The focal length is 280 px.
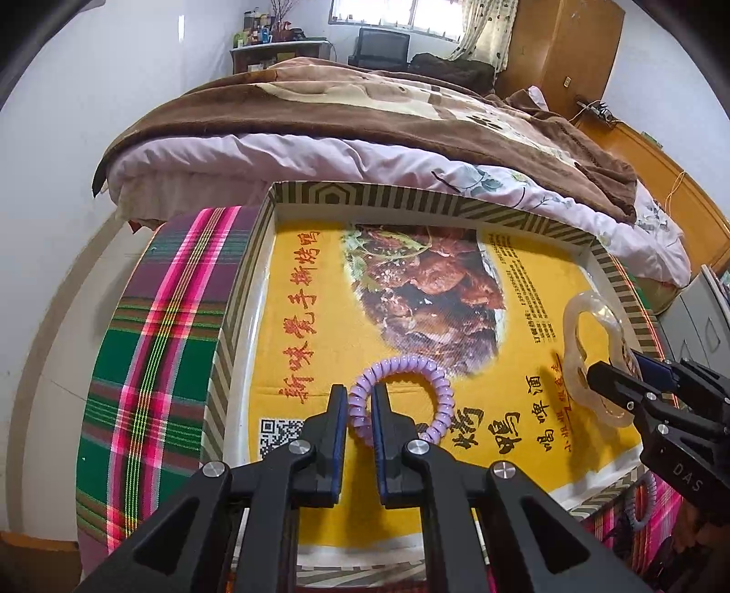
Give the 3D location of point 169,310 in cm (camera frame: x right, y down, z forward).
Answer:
(-12.7, -0.6, 15.3)

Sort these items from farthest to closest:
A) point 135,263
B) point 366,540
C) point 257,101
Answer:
point 135,263
point 257,101
point 366,540

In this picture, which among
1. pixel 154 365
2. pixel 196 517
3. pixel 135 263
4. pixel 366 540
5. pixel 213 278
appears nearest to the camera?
pixel 196 517

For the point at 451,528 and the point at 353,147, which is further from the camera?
the point at 353,147

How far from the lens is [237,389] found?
0.409 ft

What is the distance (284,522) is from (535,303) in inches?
8.43

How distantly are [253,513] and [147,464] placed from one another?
0.11 metres

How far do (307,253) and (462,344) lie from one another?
11.9cm

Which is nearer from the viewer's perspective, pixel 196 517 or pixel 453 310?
pixel 196 517

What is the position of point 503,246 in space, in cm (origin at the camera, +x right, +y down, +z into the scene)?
(12.9, -6.6, 22.5)

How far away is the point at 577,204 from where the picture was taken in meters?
0.47

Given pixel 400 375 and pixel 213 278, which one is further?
pixel 213 278

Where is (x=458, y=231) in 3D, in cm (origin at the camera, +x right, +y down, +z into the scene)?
(8.3, -7.5, 22.2)

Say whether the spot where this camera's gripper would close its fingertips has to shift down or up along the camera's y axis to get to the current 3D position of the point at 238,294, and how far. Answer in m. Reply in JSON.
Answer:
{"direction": "up", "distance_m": 0.047}

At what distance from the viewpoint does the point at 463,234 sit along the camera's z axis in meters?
0.22

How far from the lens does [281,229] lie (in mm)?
202

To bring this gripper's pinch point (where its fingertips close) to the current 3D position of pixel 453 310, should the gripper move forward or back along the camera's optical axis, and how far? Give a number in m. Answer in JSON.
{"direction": "forward", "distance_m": 0.042}

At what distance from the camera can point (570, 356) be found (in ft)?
0.46

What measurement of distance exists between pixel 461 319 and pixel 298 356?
0.333ft

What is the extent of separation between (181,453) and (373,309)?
136 mm

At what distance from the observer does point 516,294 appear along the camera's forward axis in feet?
0.62

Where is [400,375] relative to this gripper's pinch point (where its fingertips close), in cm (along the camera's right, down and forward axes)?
(2.1, -0.5, 1.3)

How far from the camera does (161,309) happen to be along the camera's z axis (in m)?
0.15

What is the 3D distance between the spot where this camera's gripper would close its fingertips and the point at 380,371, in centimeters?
1.5

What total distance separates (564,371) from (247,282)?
0.20 m

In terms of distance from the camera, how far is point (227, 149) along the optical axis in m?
0.38

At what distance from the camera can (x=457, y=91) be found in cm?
114.6
